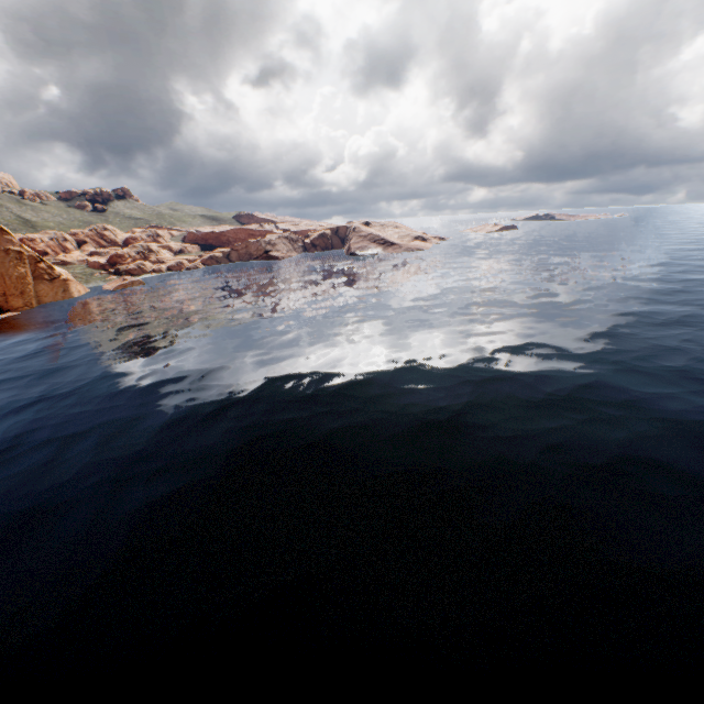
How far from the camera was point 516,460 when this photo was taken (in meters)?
22.5

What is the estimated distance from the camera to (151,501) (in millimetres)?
21250

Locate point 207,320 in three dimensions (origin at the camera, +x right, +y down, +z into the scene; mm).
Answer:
(-24014, -5205, 58438)

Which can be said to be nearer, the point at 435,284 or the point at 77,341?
the point at 77,341

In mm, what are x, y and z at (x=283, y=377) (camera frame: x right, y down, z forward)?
(-7050, 2651, 36094)

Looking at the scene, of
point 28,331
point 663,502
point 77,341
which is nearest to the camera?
point 663,502

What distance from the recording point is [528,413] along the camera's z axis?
27375mm

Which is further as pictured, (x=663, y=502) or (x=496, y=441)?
(x=496, y=441)

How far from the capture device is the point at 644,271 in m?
71.9

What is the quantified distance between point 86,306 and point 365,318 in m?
63.3

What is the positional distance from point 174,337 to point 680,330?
65.0 m

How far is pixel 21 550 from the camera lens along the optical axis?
1861cm

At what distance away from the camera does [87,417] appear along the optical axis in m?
31.2

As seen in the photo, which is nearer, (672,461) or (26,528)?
(26,528)

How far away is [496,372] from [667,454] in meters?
14.0

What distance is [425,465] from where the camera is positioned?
22.6 meters

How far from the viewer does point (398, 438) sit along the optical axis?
25453mm

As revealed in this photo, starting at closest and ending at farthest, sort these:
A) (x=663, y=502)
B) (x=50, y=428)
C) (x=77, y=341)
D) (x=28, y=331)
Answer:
(x=663, y=502), (x=50, y=428), (x=77, y=341), (x=28, y=331)

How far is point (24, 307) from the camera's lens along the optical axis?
3007 inches

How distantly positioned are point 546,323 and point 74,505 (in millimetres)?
50717

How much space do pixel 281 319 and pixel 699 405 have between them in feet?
160

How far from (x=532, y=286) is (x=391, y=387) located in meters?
47.5

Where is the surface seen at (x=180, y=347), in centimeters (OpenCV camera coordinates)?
(-2287, -66, 4706)
